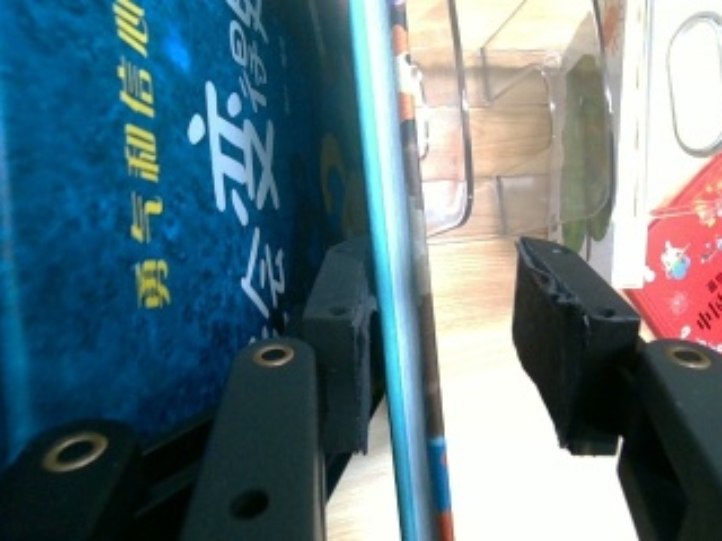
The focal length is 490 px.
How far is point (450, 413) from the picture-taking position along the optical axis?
1.160ft

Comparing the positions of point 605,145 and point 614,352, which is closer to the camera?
point 614,352

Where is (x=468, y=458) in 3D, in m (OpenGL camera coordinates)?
(0.080, -0.139, -0.355)

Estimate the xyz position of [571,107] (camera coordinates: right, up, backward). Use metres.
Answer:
(0.138, 0.107, -0.309)

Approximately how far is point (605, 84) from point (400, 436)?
0.775 feet

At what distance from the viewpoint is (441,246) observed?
1.165ft

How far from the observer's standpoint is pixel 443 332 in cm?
35.4

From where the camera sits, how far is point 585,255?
0.280 metres

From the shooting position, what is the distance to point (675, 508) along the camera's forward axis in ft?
0.210

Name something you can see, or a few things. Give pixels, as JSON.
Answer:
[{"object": "blue back cover", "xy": [147, 204]}]

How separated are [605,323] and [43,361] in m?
0.095

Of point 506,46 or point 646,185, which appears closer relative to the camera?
point 646,185

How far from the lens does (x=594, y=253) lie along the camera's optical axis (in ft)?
0.873

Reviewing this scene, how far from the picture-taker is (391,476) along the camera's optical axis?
1.134ft

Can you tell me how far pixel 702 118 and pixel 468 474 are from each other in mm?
282

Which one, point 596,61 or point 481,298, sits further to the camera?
point 481,298

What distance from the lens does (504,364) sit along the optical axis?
1.190ft

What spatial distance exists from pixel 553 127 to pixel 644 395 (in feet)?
0.962
